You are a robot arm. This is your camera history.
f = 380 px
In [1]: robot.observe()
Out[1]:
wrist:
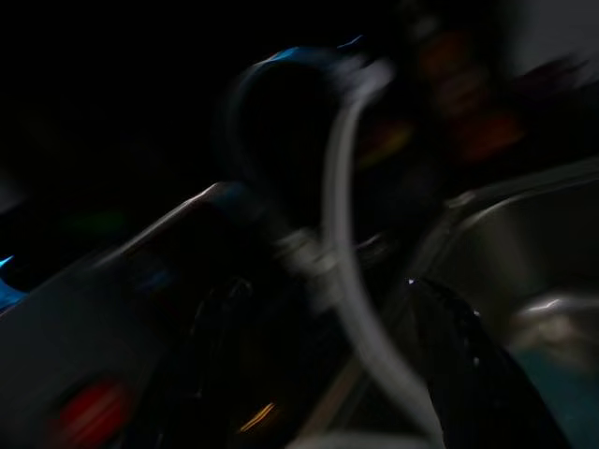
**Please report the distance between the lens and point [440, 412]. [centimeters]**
8.2 centimetres

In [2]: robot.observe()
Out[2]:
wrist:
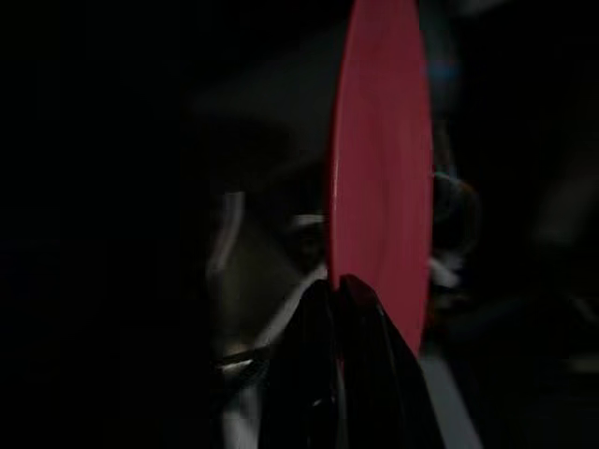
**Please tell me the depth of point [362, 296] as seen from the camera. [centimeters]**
9.2 centimetres

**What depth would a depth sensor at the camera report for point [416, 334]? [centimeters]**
24.0 centimetres

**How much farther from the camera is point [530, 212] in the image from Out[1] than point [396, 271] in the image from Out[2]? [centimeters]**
31.5 centimetres

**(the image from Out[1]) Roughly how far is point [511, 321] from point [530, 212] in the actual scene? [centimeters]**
16.3 centimetres

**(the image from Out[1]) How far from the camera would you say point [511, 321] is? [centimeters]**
56.2 centimetres

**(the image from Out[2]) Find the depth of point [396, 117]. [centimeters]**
20.7 centimetres

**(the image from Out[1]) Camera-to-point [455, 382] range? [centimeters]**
7.7 centimetres

